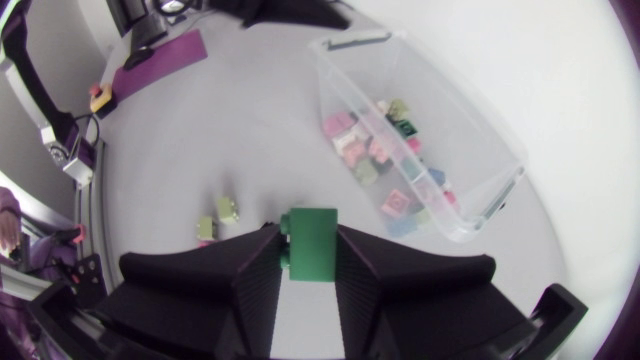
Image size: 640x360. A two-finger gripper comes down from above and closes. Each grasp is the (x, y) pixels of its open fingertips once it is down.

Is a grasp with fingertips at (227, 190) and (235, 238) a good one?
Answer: Yes

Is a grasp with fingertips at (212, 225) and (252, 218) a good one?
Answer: No

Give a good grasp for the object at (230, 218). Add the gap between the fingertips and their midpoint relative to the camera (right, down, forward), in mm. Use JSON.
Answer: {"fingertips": [[228, 194], [232, 234]], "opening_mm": 64, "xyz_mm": [-119, 67, 320]}

